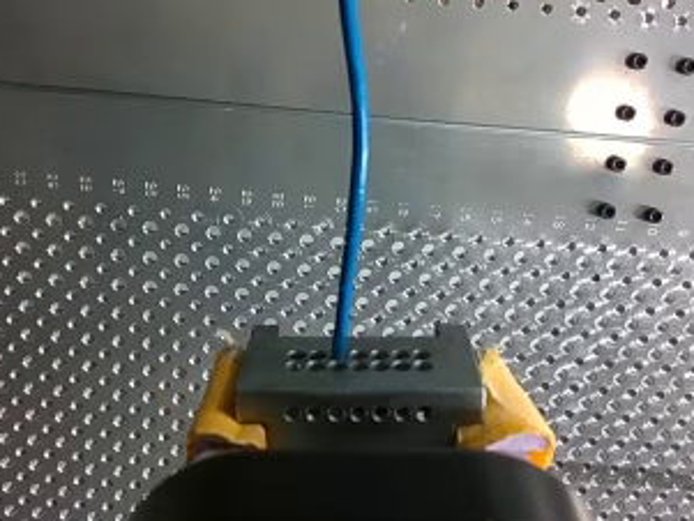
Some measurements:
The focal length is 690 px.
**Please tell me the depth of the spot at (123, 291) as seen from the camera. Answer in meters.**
~0.456 m

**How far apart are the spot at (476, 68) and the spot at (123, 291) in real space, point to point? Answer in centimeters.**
~26.4 cm

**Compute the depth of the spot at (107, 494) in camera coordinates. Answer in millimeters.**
~499 mm

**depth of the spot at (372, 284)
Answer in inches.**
~17.9 in

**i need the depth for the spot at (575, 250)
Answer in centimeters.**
~45.0 cm

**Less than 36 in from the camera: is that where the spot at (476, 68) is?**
Yes

